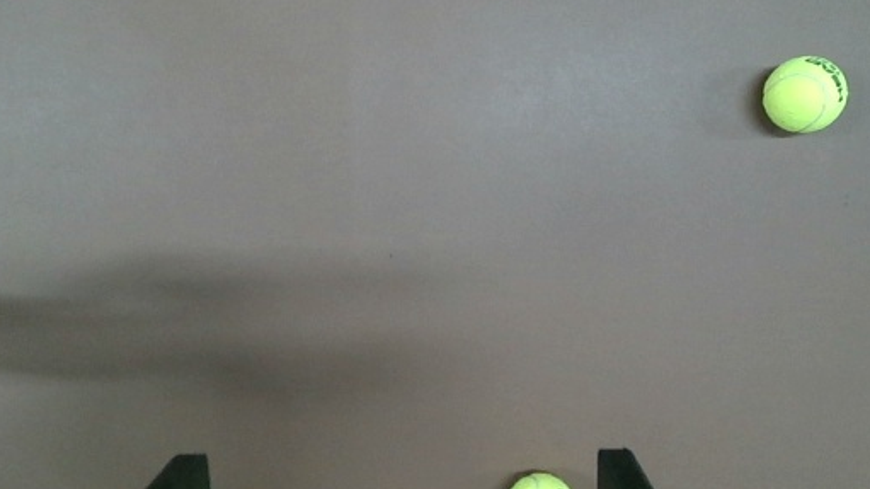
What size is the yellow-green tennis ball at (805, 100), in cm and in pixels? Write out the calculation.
True size ~ 6.4 cm
Edge pixels: (805, 57), (805, 132)
Size in the image = 132 - 57 = 75 px
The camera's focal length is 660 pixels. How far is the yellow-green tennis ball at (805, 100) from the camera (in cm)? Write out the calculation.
Depth = focal length * true size / size in the image = 660 * 6.4 / 75 = 56.3 cm
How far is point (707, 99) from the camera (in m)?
0.61
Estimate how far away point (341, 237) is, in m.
0.64
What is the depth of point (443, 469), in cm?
65.9
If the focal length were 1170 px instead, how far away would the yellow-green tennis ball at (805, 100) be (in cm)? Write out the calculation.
Depth = focal length * true size / size in the image = 1170 * 6.4 / 75 = 99.8 cm
